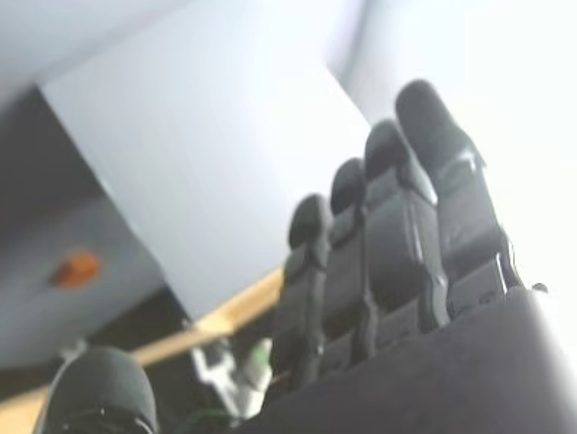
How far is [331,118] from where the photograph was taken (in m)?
0.285

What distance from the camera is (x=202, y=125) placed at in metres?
0.281

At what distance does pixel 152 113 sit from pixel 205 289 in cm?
10.4

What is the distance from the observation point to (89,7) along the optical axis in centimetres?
26.7

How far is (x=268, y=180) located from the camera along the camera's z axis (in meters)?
0.272

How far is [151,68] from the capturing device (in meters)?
0.290

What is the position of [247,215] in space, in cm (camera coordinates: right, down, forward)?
(-2.3, 0.0, 26.6)

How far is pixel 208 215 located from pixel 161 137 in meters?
0.052

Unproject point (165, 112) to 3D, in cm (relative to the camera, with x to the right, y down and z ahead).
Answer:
(-6.8, -5.7, 28.2)

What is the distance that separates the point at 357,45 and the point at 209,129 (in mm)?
274

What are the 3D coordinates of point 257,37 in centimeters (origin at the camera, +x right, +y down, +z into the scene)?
(-1.8, -10.3, 29.7)

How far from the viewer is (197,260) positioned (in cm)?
25.9

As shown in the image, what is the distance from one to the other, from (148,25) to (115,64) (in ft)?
0.100

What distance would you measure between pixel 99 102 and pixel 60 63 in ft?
0.104

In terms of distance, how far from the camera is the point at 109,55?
0.292 m

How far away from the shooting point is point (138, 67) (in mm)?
290

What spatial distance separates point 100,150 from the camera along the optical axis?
0.276 metres
